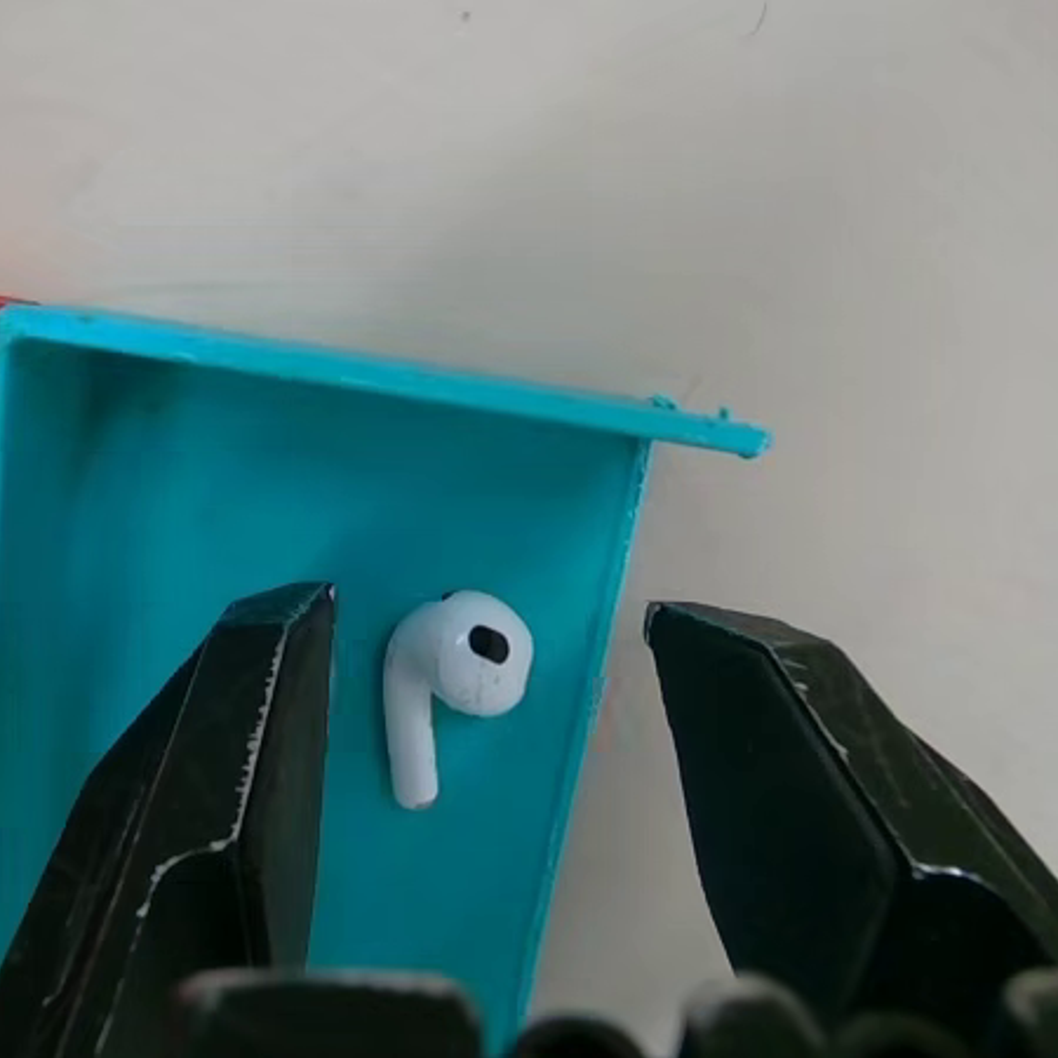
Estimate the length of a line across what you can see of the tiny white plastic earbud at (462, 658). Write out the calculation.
True size ≈ 2.4 cm
Edges: (386, 746), (507, 608)
Size in the image = √((507 - 386)² + (746 - 608)²) = 184 px
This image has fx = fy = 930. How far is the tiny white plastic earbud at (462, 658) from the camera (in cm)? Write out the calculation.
Distance = focal length · true size / size in the image = 930 · 2.4 / 184 = 12.1 cm
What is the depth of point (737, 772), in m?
0.081
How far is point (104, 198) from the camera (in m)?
0.104
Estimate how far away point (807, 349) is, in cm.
11.8
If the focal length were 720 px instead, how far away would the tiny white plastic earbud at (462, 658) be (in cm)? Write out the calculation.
Distance = focal length · true size / size in the image = 720 · 2.4 / 184 = 9.4 cm
